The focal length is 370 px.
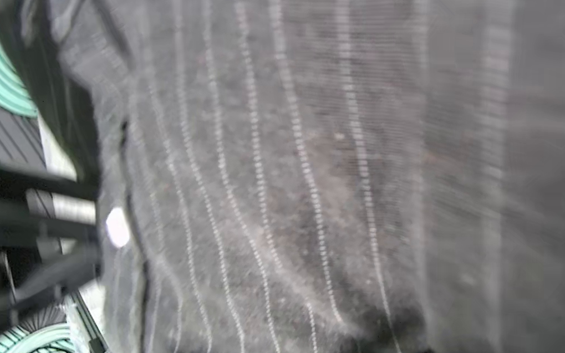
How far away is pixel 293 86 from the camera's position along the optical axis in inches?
3.18

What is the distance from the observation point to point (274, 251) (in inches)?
4.31

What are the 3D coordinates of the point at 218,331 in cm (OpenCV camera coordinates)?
(-2.0, 5.0, 14.2)

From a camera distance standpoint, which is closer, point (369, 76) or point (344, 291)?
point (369, 76)

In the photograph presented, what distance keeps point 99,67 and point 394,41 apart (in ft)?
0.415

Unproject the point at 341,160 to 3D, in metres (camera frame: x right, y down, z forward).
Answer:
(0.013, -0.003, 0.081)

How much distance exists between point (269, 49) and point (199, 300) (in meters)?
0.095

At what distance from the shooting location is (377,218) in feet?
0.271

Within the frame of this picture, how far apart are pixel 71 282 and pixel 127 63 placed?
0.104 metres

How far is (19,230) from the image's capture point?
179 millimetres

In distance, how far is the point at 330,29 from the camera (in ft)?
0.225

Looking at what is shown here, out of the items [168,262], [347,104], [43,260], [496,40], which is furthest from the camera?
[43,260]

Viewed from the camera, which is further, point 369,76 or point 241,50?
point 241,50

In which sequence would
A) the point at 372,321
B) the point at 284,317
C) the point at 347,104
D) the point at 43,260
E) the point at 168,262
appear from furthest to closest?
the point at 43,260 → the point at 168,262 → the point at 284,317 → the point at 372,321 → the point at 347,104

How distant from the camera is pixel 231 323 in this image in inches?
5.31

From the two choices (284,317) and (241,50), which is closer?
(241,50)

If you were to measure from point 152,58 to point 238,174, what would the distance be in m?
0.043

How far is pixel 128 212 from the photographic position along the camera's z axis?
0.171m

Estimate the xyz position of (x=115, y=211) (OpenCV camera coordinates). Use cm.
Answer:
(-6.6, 1.4, 18.1)

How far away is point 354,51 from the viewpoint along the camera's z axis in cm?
6.7

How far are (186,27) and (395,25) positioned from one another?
0.201ft

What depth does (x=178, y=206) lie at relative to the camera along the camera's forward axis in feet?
0.449

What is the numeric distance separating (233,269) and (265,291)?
0.013 m
